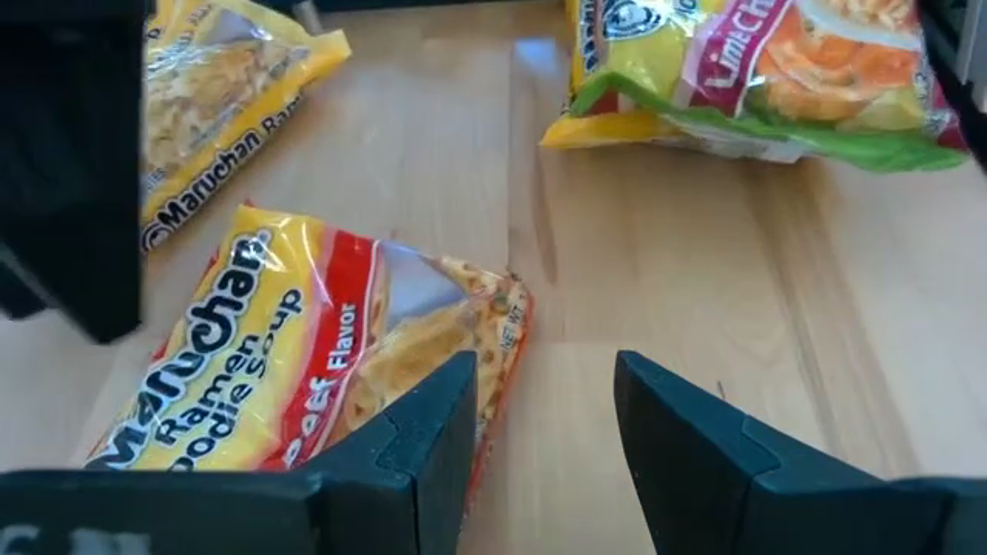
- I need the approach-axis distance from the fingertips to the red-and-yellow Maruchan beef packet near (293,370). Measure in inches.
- About 1.4 inches along the axis.
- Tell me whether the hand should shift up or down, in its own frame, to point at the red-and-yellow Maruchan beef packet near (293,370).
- Move down.
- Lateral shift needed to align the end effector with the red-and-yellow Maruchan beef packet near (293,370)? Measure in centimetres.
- Roughly 7.2 centimetres left.
